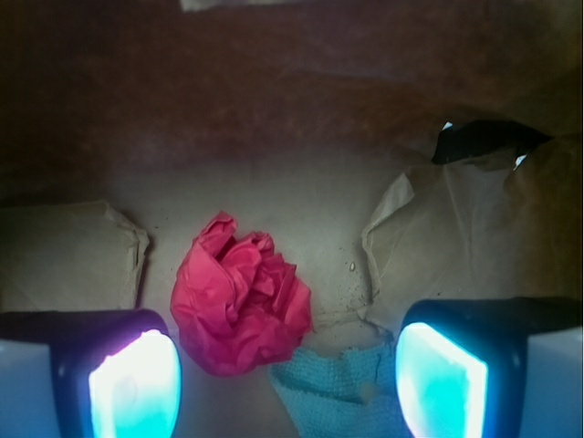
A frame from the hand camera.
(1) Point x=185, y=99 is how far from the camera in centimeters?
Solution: 11.6 cm.
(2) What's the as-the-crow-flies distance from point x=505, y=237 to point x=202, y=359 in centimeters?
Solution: ~14.4 cm
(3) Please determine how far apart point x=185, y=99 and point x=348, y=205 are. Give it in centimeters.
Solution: I'd say 9.1 cm.
